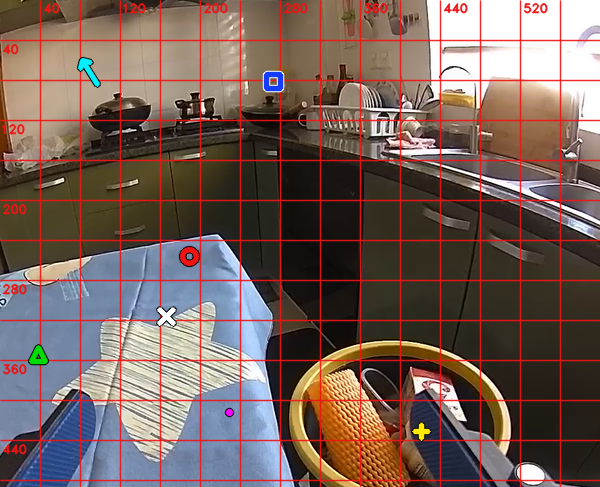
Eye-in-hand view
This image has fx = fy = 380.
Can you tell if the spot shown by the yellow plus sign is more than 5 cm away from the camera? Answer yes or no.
Yes.
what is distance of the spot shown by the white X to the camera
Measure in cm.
Approximately 43.0 cm.
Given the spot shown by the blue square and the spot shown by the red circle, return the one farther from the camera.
The spot shown by the blue square.
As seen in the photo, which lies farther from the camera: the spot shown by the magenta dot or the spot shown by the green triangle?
The spot shown by the green triangle.
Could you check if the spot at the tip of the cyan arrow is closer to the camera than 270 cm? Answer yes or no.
Yes.
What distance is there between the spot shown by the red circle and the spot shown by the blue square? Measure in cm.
Approximately 190.7 cm.
